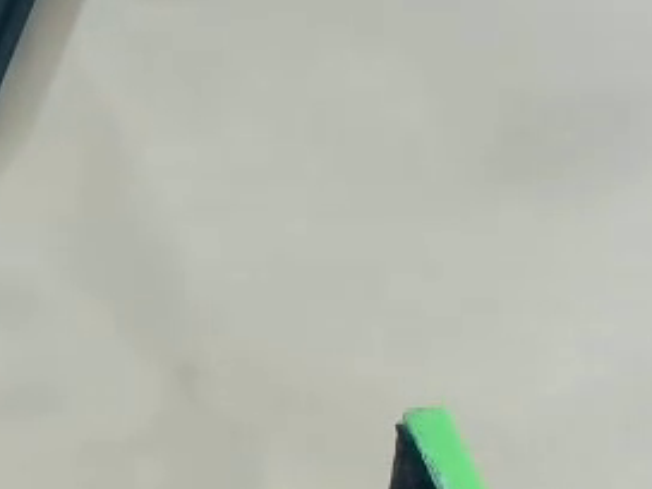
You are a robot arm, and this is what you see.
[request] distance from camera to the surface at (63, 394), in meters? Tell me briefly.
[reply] The surface at (63, 394) lies at roughly 0.274 meters from the camera.
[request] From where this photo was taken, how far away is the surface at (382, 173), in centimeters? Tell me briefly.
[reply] Relative to the camera, the surface at (382, 173) sits at a depth of 29.1 centimeters.
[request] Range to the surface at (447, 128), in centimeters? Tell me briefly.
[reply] The range from the camera to the surface at (447, 128) is 29.4 centimeters.
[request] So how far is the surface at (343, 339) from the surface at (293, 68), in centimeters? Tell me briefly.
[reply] distance from the surface at (343, 339) to the surface at (293, 68) is roughly 9.4 centimeters
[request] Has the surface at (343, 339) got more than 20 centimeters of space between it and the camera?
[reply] yes
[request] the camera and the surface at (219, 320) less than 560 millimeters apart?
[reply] yes
